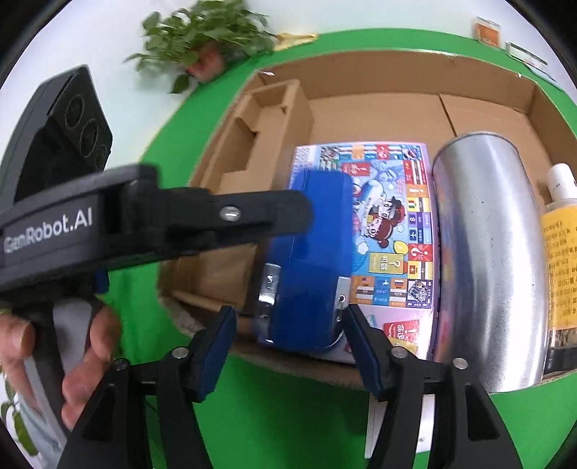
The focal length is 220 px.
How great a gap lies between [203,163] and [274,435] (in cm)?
27.7

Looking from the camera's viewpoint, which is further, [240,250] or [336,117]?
[336,117]

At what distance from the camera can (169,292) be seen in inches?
6.89

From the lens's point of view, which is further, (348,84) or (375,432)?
(348,84)

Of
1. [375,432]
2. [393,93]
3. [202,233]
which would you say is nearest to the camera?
[202,233]

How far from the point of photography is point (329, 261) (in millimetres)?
141

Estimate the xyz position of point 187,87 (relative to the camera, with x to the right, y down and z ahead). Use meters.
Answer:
(-0.412, -0.655, 0.654)

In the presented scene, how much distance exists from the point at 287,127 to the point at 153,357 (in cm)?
32.8

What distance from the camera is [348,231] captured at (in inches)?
5.88

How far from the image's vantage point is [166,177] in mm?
402

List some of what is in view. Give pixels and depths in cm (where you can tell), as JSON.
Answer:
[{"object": "yellow-labelled bottle", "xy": [563, 253]}, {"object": "silver can", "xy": [490, 253]}, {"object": "cardboard insert", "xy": [260, 126], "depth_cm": 23.7}, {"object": "blue stapler", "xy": [310, 260], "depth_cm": 14.3}, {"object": "colourful game box", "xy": [390, 202], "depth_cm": 15.0}, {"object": "open cardboard box", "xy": [379, 108], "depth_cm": 22.6}]

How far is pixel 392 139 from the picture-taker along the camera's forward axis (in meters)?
0.20

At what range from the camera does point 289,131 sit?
0.20 metres

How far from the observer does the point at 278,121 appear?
0.22m

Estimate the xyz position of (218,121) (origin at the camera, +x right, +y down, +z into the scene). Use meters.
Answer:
(-0.153, -0.278, 0.406)

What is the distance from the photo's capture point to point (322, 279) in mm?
137

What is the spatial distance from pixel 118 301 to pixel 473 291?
49.0cm

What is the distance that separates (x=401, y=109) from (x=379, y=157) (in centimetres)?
12.8
